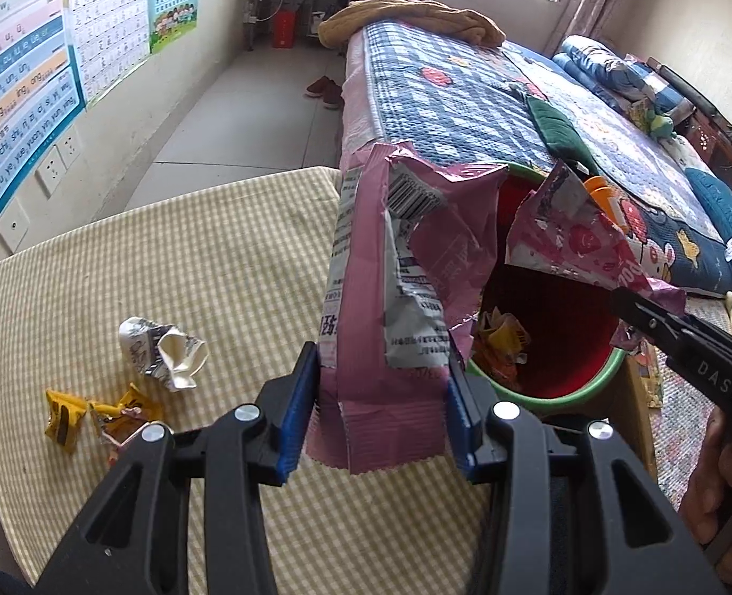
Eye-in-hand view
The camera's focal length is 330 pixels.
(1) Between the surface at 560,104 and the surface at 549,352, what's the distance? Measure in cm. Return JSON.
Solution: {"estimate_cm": 96.0}
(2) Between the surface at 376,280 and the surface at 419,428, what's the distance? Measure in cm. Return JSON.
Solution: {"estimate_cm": 4.9}
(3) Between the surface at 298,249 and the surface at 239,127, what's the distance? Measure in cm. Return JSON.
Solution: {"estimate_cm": 114.6}
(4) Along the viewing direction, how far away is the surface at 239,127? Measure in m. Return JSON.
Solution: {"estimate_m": 1.169}
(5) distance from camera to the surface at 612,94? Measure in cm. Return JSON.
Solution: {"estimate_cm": 115.4}
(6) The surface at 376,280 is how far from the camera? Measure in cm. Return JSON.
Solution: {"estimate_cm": 10.1}
